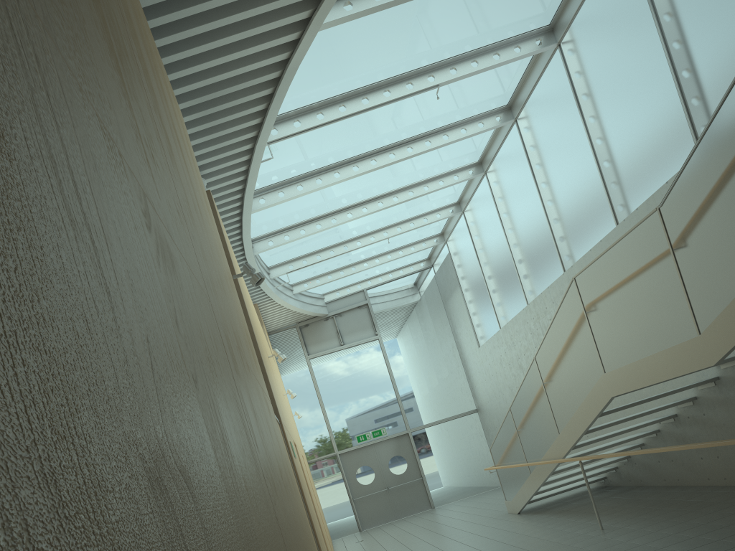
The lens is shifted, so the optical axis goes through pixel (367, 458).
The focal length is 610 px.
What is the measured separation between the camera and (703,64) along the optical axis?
18.8 ft

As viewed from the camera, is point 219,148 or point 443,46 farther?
point 443,46

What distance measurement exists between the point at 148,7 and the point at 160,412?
5.37 meters

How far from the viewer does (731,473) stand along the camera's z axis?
277 inches

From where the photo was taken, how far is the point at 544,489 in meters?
9.57

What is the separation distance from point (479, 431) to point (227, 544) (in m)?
15.6

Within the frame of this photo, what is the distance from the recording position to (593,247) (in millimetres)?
8398

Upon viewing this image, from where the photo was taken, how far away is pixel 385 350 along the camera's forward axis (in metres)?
16.1

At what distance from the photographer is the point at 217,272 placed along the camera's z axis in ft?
8.64

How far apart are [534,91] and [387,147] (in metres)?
2.22

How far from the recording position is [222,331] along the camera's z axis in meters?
1.94

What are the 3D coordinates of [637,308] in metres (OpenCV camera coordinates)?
(2.29, -1.27, 5.18)

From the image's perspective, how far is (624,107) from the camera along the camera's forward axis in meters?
6.98

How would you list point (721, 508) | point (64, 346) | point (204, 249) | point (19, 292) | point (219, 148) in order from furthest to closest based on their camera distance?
point (219, 148), point (721, 508), point (204, 249), point (64, 346), point (19, 292)

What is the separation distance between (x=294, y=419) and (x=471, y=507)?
5295 millimetres

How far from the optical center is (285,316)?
48.8 ft

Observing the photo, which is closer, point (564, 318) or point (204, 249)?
point (204, 249)

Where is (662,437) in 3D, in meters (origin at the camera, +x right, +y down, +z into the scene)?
(3.95, -0.28, 8.16)

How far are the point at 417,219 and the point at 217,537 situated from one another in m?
13.1

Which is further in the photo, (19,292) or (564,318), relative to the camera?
(564,318)

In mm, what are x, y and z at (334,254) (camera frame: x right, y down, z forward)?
(-679, -4232, 12670)

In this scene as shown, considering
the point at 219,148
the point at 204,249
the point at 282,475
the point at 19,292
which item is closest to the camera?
the point at 19,292

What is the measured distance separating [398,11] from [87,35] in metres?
6.71
